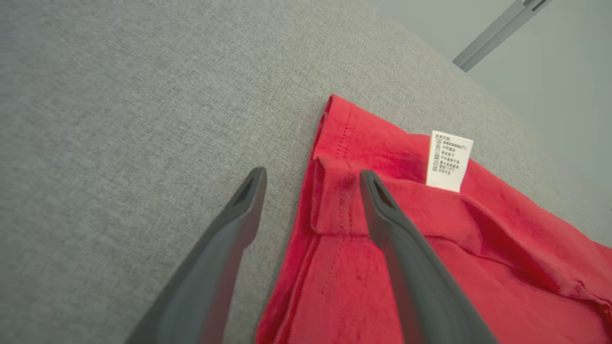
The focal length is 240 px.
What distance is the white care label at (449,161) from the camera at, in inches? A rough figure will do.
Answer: 5 in.
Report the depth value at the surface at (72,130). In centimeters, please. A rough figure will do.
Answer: 10 cm.
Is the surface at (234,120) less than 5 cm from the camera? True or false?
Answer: False.
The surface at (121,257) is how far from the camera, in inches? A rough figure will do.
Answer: 3 in.
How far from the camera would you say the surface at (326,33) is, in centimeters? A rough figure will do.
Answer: 20 cm.
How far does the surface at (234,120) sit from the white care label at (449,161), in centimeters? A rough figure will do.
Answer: 12 cm.
